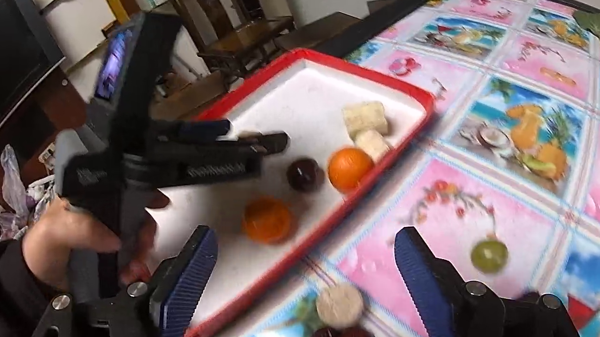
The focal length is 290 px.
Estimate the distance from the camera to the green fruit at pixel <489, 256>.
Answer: 15.0 centimetres.
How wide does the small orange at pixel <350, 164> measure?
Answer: 3.5 centimetres.
